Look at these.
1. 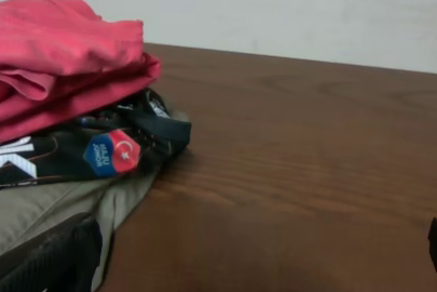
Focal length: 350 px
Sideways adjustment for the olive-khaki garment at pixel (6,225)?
The left/right displacement of the olive-khaki garment at pixel (6,225) relative to the tool tip is 0.160m left.
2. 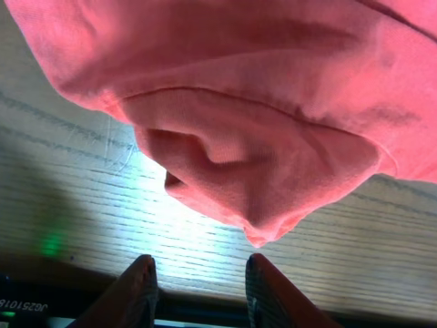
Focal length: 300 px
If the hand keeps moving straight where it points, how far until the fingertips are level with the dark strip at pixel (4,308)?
The forward offset of the dark strip at pixel (4,308) from the gripper's fingertips along the tool axis is 0.065m.
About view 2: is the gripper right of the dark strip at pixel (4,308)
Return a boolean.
True
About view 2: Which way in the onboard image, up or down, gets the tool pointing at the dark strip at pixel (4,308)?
In the camera picture, the vertical way to aim at the dark strip at pixel (4,308) is down.
